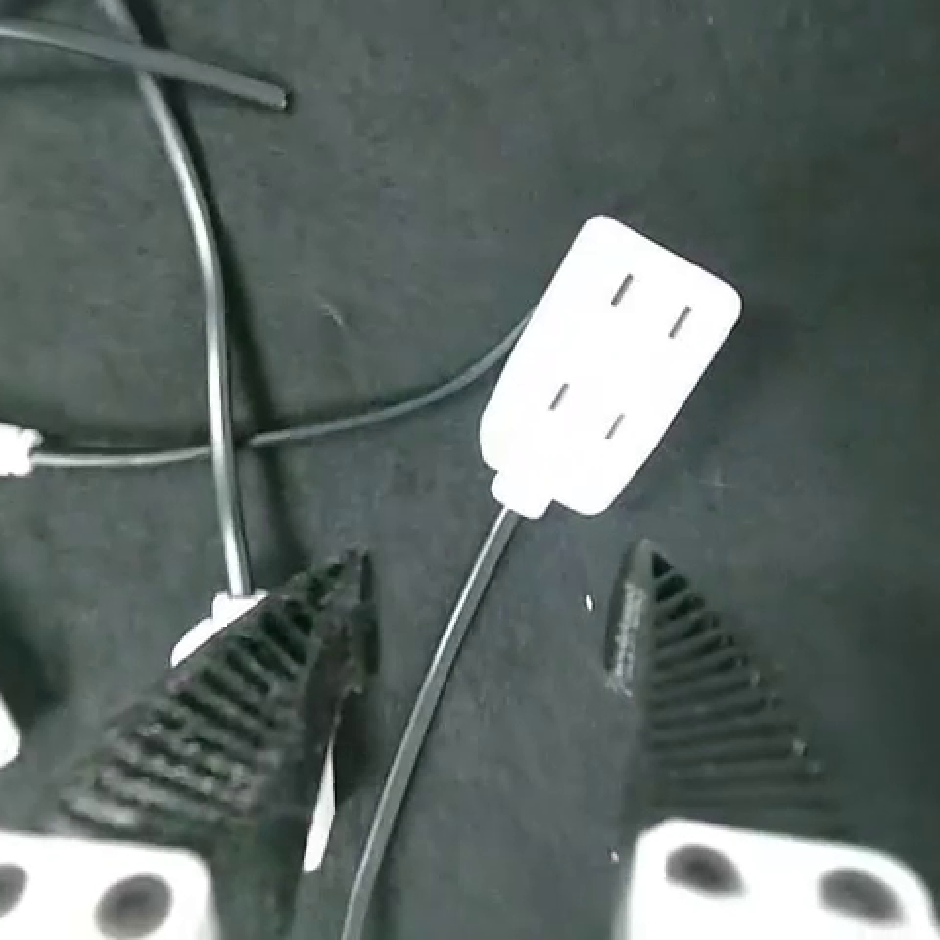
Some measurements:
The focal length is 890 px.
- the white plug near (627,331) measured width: 3.0 centimeters.
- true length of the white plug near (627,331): 5.5 centimeters.
